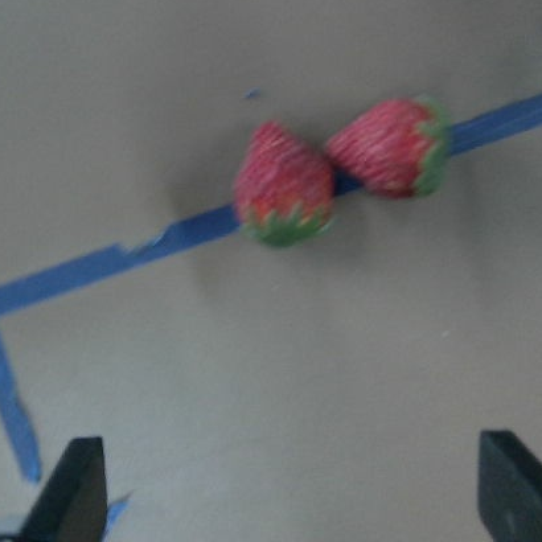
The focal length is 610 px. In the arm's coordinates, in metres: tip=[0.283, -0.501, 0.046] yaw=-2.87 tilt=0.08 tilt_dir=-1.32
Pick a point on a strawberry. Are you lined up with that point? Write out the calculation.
Strawberry: pixel (284, 179)
Going straight down, the gripper lands at: (278, 390)
Offset right in the picture ≈ 0.002 m
Offset up in the picture ≈ 0.072 m
Picture right, in the arm's axes = (cos(yaw), sin(yaw)) = (cos(-2.87), sin(-2.87)) = (-0.963, -0.268)
Picture up, in the arm's axes = (-sin(yaw), cos(yaw)) = (0.268, -0.963)
Move = offset right * picture right + offset up * picture up = 0.002 * (-0.963, -0.268) + 0.072 * (0.268, -0.963) = (0.017, -0.070) m
Target = tip + move = (0.283, -0.501) + (0.017, -0.070) = (0.300, -0.571) m
Distance to move = sqrt(0.017^2 + (-0.070)^2) = 0.072 m
Lined up (within 0.02 m)? 0.072 >= 0.02, so no
